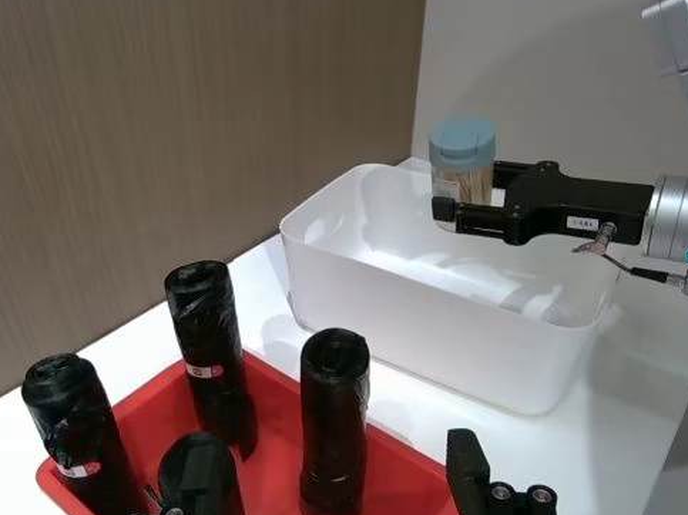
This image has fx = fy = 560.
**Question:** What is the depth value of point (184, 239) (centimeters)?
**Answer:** 62.0

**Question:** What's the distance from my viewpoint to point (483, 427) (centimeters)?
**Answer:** 48.9

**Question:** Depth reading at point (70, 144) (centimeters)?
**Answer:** 47.4

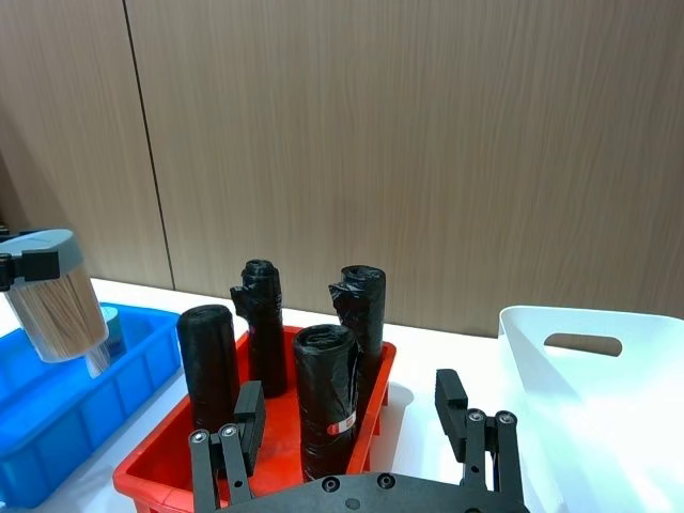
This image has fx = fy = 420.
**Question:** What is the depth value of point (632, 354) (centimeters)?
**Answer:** 43.3

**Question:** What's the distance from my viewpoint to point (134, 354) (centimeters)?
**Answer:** 45.3

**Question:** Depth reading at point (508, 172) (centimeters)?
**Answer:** 51.5

